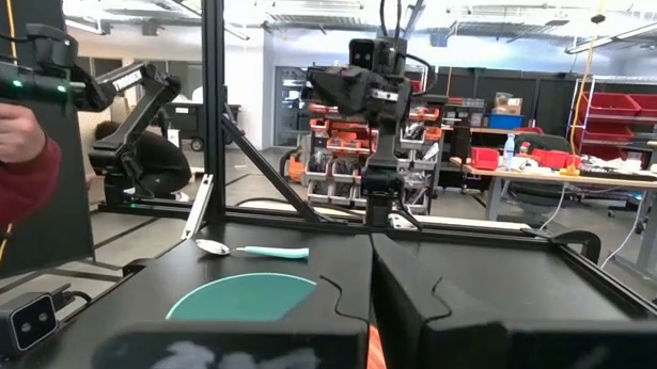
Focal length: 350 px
How far into the scene is the surface at (337, 160), counting from the camera?
A) 0.95 metres B) 1.99 metres
=> B
How far from the camera would you say the surface at (106, 268) is?
A) 8.88 metres B) 1.93 metres C) 19.06 metres D) 4.14 metres
=> B
Depth-wise, the surface at (356, 330) or the surface at (102, 54): which comes first?
A) the surface at (102, 54) B) the surface at (356, 330)
=> B
From where this photo was taken, how far away is the surface at (473, 279)?
A) 1.12 metres B) 0.53 metres
=> B
Say the depth of the surface at (576, 68).
A) 3.78 metres B) 1.92 metres
=> A
Estimate depth: the surface at (493, 300).
A) 0.32 metres B) 0.14 metres C) 0.47 metres D) 0.21 metres
=> C
